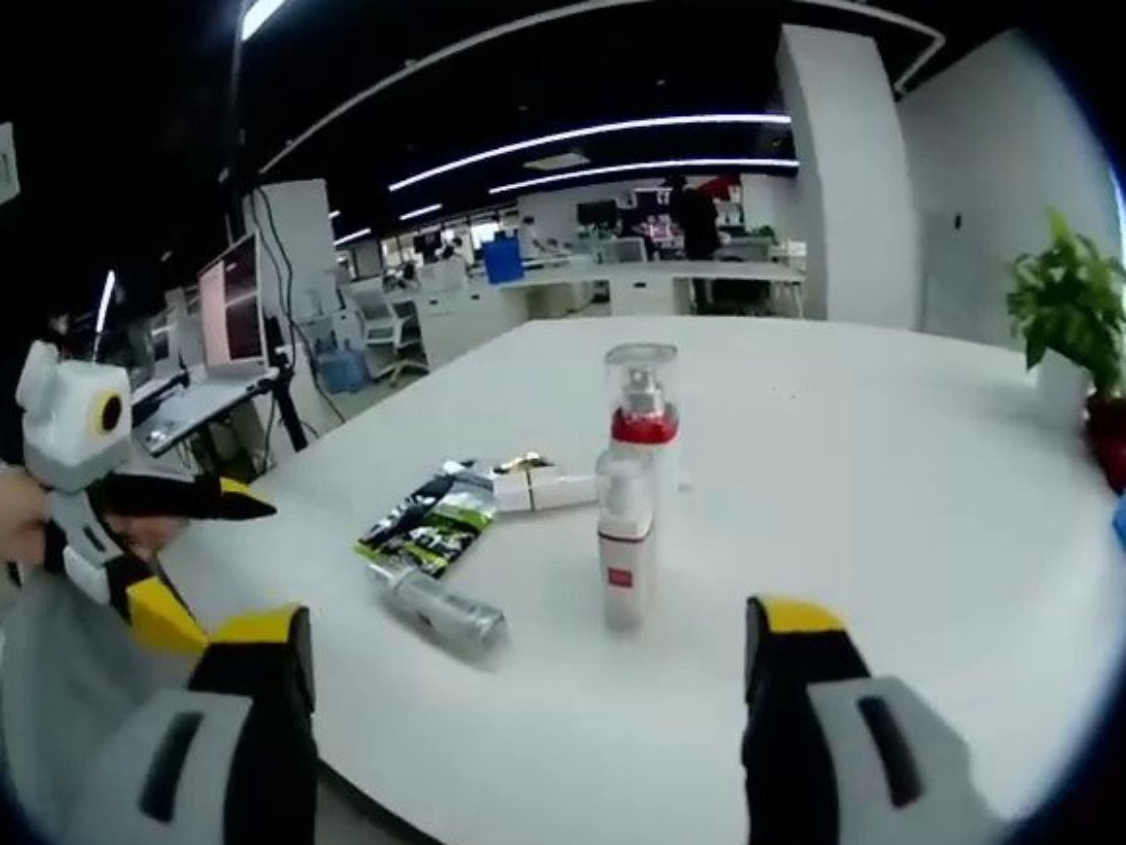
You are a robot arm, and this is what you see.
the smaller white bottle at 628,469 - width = 29 millimeters.
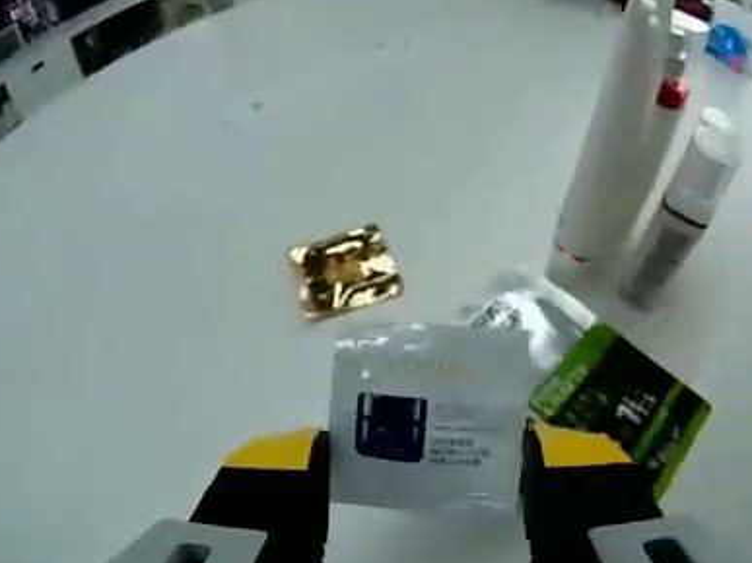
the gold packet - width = 62 millimeters.
